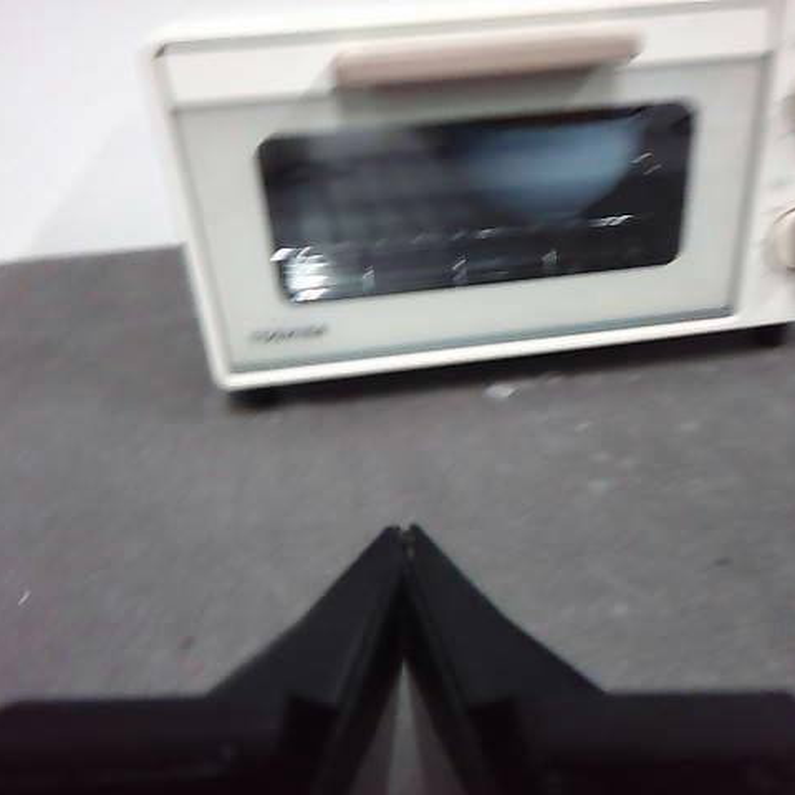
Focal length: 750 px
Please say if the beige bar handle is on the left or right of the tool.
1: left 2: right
2: right
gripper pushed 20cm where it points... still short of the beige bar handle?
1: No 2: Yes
2: Yes
